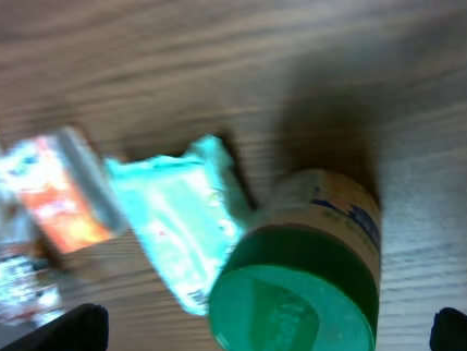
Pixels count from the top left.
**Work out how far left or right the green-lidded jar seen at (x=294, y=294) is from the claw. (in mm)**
8 mm right

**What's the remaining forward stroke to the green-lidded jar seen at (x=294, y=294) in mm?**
25 mm

